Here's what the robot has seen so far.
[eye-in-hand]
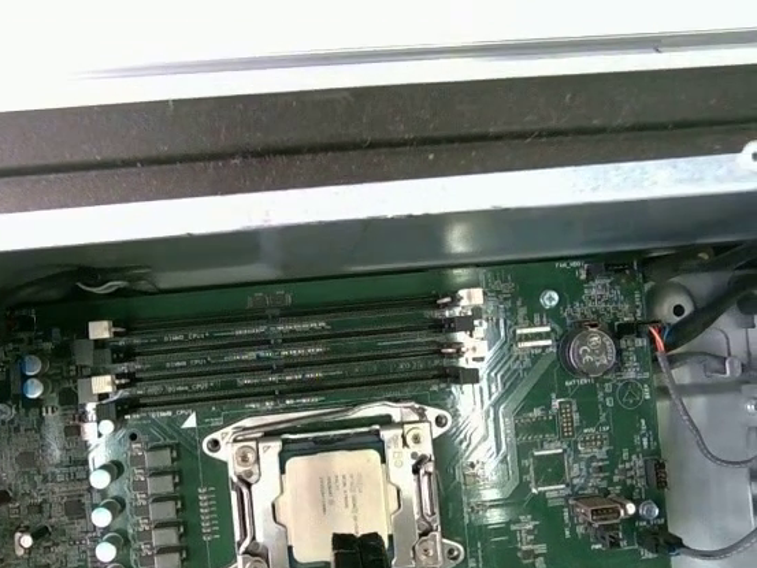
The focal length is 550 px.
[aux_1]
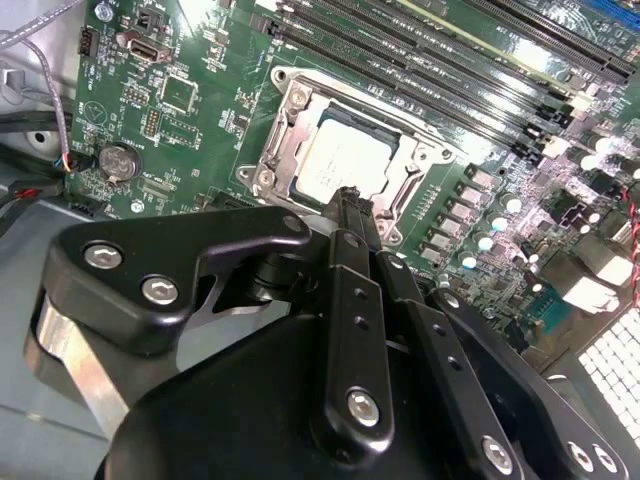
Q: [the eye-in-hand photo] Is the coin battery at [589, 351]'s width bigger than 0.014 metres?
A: Yep.
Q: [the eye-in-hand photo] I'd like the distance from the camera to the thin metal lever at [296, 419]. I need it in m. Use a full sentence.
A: Measured from the camera, the thin metal lever at [296, 419] is 0.220 metres away.
